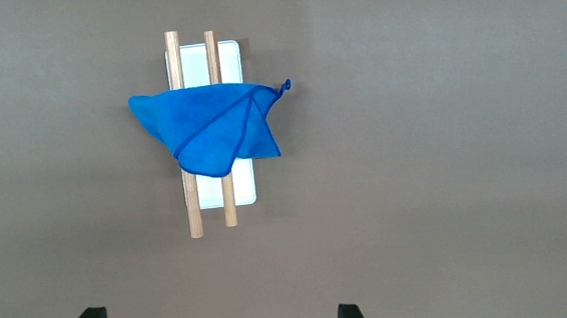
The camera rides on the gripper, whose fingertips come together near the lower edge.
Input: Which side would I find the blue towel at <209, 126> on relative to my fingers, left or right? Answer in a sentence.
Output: With the gripper as reference, the blue towel at <209, 126> sits to the left.
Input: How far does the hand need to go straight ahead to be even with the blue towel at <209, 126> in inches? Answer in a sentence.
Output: The forward offset of the blue towel at <209, 126> from the gripper's fingertips along the gripper's axis is 11.0 inches.
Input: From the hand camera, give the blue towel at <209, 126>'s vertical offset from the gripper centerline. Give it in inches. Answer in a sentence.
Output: On the wrist cam picture, the blue towel at <209, 126> is away from where the fingers aim, vertically, by 3.3 inches up.
